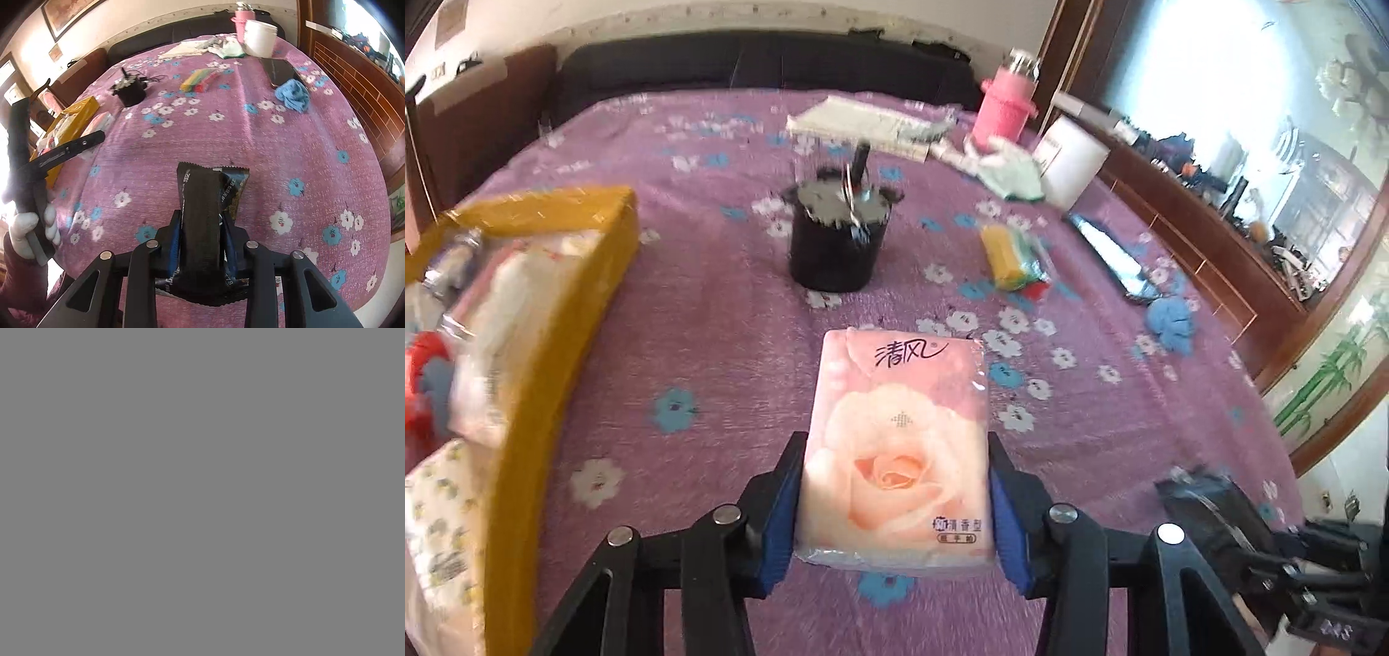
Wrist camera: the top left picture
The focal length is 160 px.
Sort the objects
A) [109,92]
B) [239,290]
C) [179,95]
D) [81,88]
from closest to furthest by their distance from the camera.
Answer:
[239,290] → [179,95] → [109,92] → [81,88]

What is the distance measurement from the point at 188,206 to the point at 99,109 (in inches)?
15.83

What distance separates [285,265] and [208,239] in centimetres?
5.1

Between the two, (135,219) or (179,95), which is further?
(179,95)

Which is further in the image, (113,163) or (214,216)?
(113,163)

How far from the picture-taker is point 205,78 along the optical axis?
25.3cm

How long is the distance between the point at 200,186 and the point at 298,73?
356 millimetres

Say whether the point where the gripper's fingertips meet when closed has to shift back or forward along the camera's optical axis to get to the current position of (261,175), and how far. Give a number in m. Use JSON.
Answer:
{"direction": "forward", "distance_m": 0.027}

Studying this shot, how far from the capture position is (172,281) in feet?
0.28

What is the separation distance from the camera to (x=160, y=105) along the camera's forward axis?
259 mm

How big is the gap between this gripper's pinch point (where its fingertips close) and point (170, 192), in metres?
0.05

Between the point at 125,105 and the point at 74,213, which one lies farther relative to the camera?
the point at 125,105

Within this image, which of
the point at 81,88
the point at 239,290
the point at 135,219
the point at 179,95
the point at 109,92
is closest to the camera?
the point at 239,290

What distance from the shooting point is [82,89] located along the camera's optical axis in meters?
1.08

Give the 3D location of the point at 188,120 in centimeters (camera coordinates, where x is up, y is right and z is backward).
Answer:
(8.1, -1.8, -22.3)

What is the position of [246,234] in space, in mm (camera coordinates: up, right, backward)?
(-38, 29, -88)

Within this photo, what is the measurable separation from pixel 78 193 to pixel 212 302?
0.25 m

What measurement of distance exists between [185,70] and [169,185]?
1.018 feet

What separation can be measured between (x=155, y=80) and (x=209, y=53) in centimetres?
19.6

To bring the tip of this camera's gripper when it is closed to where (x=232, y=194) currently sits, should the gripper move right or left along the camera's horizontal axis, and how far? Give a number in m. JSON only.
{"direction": "right", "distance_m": 0.026}

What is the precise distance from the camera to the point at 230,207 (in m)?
0.13

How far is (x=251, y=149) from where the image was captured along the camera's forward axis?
17.6 centimetres

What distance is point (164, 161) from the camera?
19.1cm

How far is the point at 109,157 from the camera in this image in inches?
8.65

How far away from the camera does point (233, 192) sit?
13.0 cm

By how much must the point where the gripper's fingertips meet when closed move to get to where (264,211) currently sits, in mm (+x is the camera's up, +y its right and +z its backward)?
(1, 60, -8)

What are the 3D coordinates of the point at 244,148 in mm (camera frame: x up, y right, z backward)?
(30, 53, -178)
